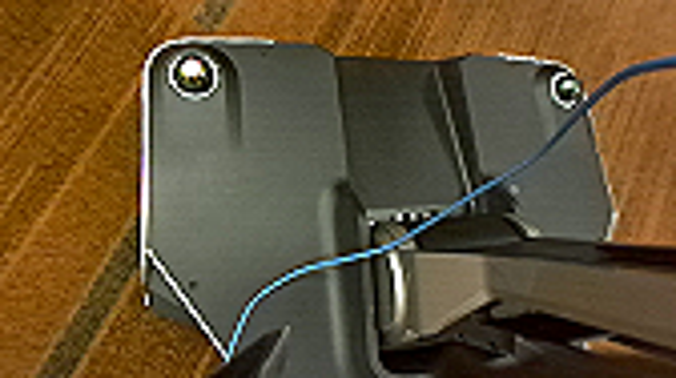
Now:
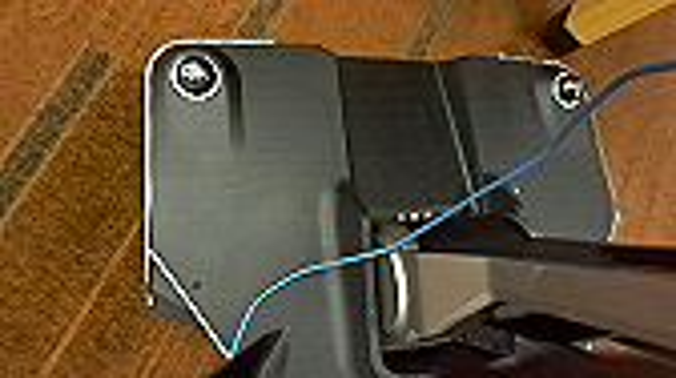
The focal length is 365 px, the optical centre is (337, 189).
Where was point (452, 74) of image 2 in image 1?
[451, 75]
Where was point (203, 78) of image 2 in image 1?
[199, 77]
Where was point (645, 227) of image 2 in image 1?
[645, 225]
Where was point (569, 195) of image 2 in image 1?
[568, 195]
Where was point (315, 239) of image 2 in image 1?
[313, 238]
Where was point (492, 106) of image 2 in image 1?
[491, 106]
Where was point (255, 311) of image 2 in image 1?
[251, 311]
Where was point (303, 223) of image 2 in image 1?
[301, 222]
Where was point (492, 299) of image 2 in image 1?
[489, 299]
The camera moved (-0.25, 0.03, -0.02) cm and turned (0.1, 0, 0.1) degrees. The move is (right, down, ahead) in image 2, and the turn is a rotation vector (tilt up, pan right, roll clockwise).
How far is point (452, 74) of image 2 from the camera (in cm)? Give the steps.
Match in image 1: (451, 75)
Lens distortion: small
Without the rotation = (451, 75) rotated by (-0.1, 0, -0.1) degrees = (451, 76)
Parallax in y = 76 - 74 = 2 px, too small to triangulate
Estimated depth ≈ 54.4 cm
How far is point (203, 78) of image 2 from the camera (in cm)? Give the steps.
Match in image 1: (199, 77)
Lens distortion: small
Without the rotation = (199, 77) rotated by (-0.1, 0, -0.1) degrees = (199, 78)
Parallax in x = 199 - 203 = -4 px, too small to triangulate
Estimated depth ≈ 41.9 cm
